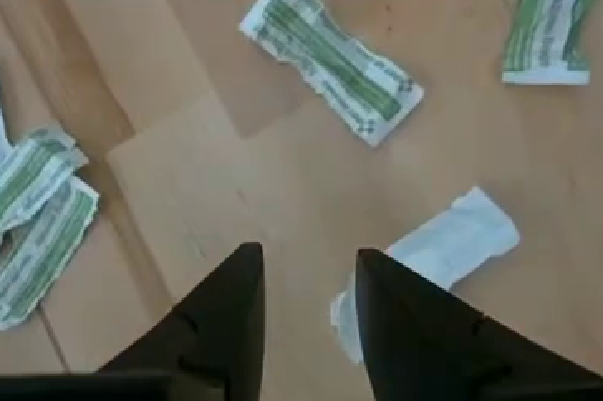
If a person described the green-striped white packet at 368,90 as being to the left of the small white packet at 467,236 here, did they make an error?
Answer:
no
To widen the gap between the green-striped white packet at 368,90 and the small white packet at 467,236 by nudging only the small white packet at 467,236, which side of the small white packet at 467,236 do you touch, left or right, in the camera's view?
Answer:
left
